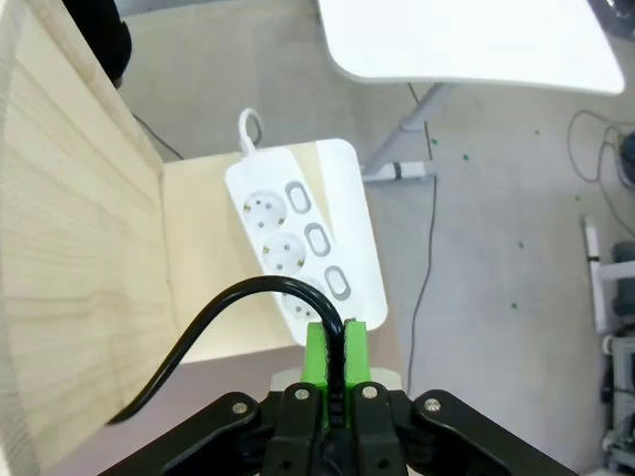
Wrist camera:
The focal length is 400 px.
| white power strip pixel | (302, 238) |
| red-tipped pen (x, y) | Red-tipped pen not found. |
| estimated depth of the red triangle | Can't see any red triangle. |
